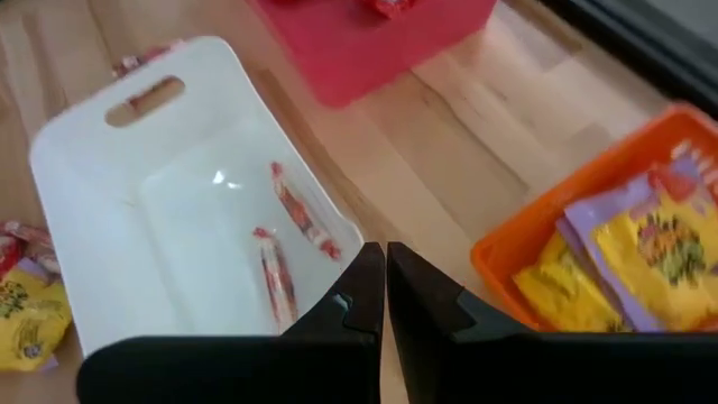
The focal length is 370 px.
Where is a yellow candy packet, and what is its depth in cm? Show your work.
Position in the image: (564, 296)
Edges: (544, 318), (592, 282)
Apparent size = sqrt((592 - 544)**2 + (318 - 282)**2) = 60 px
True size ~ 3.4 cm
Depth = focal length * true size / apparent size = 370 * 3.4 / 60 = 21.0 cm
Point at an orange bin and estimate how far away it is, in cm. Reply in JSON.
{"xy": [681, 130], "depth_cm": 20.3}
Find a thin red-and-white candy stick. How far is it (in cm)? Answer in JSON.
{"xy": [277, 276], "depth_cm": 23.7}
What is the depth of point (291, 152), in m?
0.23
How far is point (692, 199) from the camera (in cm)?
20.7
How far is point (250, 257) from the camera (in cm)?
25.7
